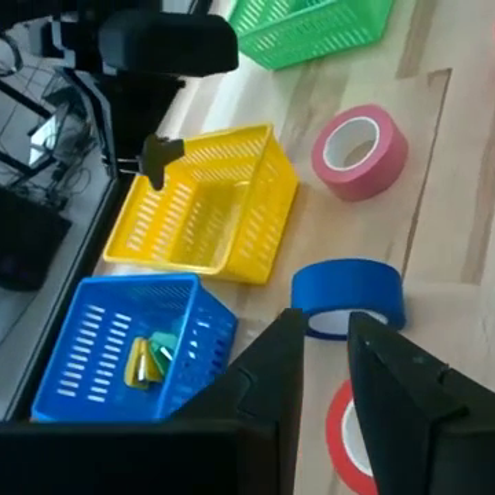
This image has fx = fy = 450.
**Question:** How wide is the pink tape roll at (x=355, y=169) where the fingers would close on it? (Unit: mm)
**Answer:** 59

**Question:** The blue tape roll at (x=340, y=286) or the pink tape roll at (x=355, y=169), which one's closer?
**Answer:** blue tape roll

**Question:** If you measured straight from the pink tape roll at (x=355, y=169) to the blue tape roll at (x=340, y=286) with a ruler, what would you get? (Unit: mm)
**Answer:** 100

